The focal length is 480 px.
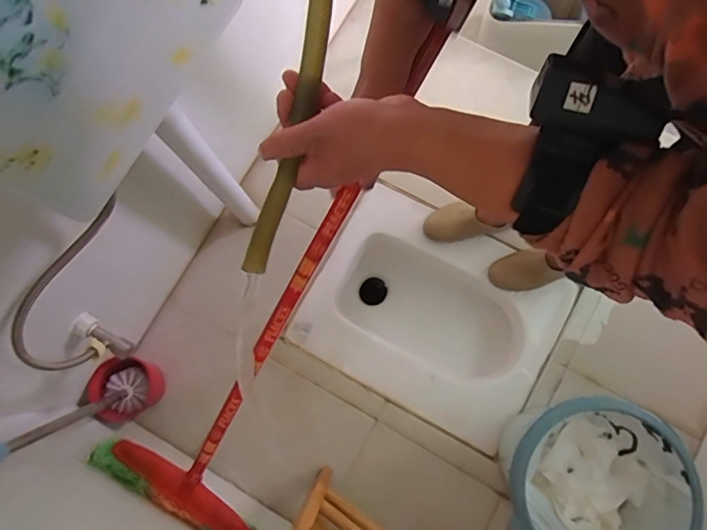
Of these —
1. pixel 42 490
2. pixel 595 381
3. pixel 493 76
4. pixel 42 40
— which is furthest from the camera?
pixel 493 76

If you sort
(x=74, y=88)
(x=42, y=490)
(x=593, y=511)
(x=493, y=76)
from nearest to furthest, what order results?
(x=74, y=88), (x=42, y=490), (x=593, y=511), (x=493, y=76)

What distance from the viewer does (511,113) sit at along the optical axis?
122.5cm

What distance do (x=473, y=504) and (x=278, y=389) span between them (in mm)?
466

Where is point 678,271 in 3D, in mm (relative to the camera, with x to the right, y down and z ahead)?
(165, 3, 243)

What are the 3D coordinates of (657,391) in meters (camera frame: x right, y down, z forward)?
(0.602, 0.249, 0.947)

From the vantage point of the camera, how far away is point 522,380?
102.3cm

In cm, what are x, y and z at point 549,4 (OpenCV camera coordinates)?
(46.6, -62.0, 113.8)

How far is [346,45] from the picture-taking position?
3.949 feet

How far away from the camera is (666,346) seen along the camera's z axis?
950mm

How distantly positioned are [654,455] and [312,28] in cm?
80.4

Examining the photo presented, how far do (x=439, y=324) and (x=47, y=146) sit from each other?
819 millimetres

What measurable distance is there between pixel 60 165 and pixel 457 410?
0.86 meters

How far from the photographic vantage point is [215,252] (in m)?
1.07

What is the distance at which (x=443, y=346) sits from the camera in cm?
105.7

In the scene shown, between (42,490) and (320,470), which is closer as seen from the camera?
(42,490)

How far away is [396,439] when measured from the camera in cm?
101.4

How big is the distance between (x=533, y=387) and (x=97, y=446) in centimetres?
82.8

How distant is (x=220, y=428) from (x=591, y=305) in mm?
783

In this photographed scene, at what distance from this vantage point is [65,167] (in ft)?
1.56

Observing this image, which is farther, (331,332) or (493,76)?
(493,76)

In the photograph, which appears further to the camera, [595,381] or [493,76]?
[493,76]

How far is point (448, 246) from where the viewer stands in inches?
42.44
